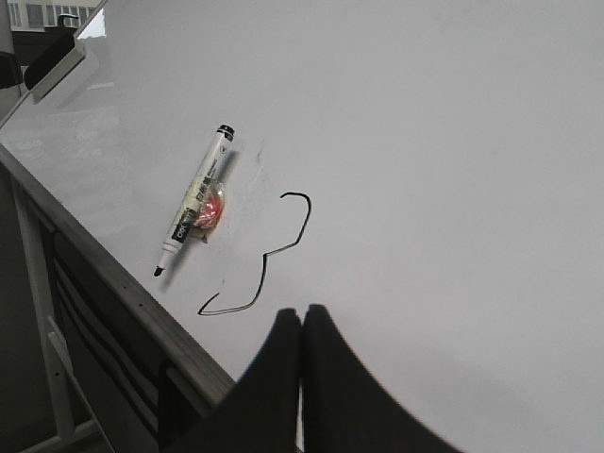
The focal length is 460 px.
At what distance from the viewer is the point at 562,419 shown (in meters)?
0.21

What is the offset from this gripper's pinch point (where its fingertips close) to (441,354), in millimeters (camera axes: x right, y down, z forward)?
(71, 40, 127)

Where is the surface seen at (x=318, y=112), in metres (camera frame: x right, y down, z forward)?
(0.016, -0.085, 0.386)

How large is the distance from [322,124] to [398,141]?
74 mm

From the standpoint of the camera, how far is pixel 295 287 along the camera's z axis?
1.015 feet

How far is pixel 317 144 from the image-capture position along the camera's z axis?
367 mm

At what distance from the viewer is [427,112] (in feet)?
1.07

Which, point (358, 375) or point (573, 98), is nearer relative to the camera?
point (358, 375)

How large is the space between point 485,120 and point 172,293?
10.21 inches

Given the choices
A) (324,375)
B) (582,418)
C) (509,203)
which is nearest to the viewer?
(324,375)

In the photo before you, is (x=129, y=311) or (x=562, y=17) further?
(x=129, y=311)

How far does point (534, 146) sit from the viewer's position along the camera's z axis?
0.897 feet

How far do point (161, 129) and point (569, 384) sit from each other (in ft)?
1.40

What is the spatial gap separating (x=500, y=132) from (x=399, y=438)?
26.6cm

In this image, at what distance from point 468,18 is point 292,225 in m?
0.20

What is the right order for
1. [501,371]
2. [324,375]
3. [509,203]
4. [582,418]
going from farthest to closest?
[509,203] → [501,371] → [582,418] → [324,375]

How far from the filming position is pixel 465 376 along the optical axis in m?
0.23

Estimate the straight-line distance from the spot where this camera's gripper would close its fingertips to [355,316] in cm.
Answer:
16.6

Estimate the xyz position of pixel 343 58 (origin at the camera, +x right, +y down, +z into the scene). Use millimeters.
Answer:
(38, -137, 406)

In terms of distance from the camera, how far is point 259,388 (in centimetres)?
7.6

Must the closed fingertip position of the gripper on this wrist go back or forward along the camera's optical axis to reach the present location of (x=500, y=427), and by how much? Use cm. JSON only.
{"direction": "forward", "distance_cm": 9.9}

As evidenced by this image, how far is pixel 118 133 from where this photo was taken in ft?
1.78

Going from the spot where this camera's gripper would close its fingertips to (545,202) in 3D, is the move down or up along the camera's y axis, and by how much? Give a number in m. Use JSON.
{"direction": "up", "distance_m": 0.039}

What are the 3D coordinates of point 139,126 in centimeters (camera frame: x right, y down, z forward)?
(-18.0, -10.0, 52.5)

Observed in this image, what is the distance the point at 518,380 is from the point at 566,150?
0.13m

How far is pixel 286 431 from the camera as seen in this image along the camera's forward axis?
64mm

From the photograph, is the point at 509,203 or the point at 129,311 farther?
the point at 129,311
